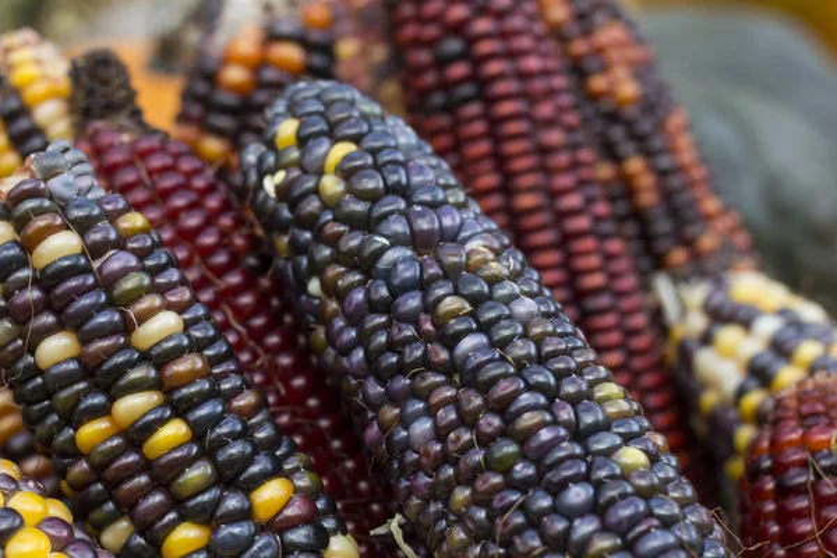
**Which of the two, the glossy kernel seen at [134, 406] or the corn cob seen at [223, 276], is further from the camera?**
Between the corn cob seen at [223, 276] and the glossy kernel seen at [134, 406], the one that lies farther from the camera is the corn cob.

